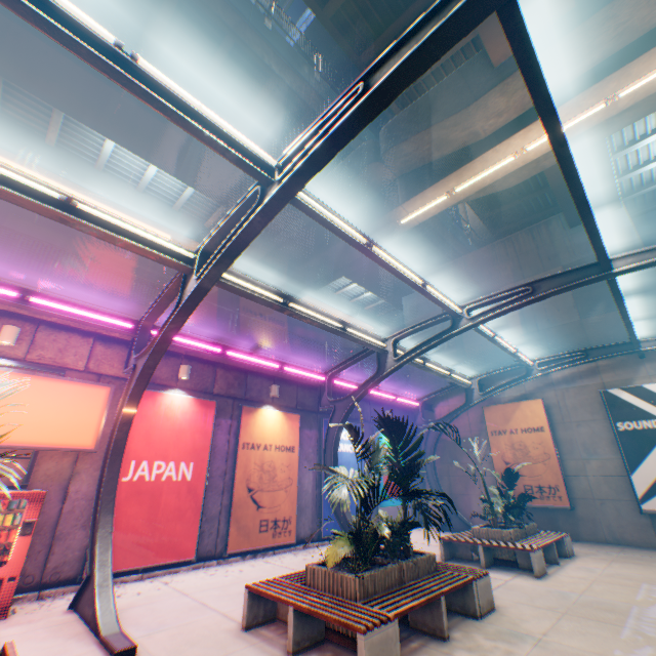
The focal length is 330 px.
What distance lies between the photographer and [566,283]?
8.34 meters

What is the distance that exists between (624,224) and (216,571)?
2115 centimetres

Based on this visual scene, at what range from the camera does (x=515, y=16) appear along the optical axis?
347 centimetres

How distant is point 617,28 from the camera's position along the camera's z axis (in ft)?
28.2

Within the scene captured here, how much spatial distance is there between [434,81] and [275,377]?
1254cm

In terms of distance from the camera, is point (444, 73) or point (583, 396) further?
point (583, 396)

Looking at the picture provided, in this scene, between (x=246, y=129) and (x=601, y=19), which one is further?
(x=246, y=129)

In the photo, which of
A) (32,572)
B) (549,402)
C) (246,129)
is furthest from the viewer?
(549,402)

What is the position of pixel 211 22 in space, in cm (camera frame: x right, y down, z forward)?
(-377, -993, 1064)

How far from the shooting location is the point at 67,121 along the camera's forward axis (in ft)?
43.4

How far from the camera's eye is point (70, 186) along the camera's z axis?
14.3 meters

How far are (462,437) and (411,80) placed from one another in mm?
17309

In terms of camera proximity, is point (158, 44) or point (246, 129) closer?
point (158, 44)

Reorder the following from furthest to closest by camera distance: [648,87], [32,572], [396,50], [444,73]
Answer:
[444,73], [648,87], [32,572], [396,50]

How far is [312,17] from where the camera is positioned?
23531mm

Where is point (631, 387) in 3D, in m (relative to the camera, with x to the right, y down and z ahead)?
(11.81, 2.33, 12.74)

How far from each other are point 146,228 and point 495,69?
53.0ft

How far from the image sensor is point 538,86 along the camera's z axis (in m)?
4.09

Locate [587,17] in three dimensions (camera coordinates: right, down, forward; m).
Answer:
(6.69, -7.98, 8.45)

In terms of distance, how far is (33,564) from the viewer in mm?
6977

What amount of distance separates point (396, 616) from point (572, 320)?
52.4ft

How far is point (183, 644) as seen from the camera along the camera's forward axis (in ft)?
16.2

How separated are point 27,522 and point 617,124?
19.3m
